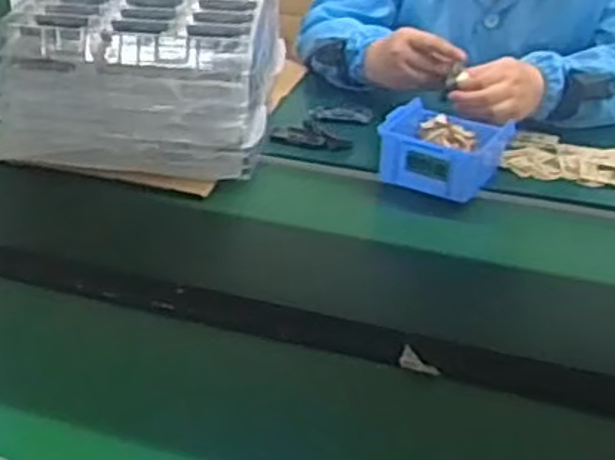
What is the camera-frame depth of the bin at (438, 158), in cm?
104.3
